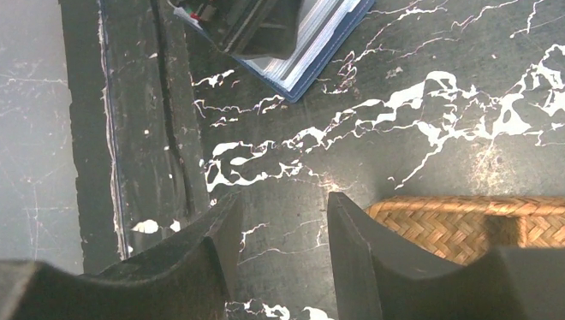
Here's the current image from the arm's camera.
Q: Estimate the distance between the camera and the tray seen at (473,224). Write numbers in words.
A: twenty-five centimetres
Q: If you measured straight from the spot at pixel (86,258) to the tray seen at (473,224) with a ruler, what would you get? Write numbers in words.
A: thirty-five centimetres
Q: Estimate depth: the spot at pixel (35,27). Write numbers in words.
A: forty-four centimetres
